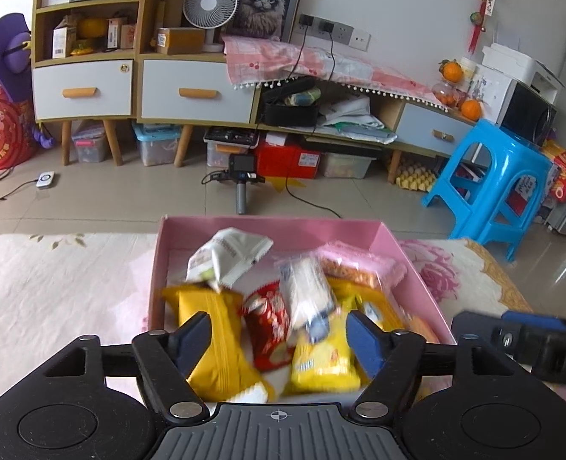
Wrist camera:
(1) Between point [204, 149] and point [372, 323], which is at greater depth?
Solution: point [204, 149]
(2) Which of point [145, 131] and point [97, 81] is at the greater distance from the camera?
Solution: point [145, 131]
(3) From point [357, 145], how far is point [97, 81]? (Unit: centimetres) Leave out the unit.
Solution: 92.6
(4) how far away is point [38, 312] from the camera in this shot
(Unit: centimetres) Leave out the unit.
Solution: 22.2
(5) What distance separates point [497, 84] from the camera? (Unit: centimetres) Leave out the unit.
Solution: 107.6
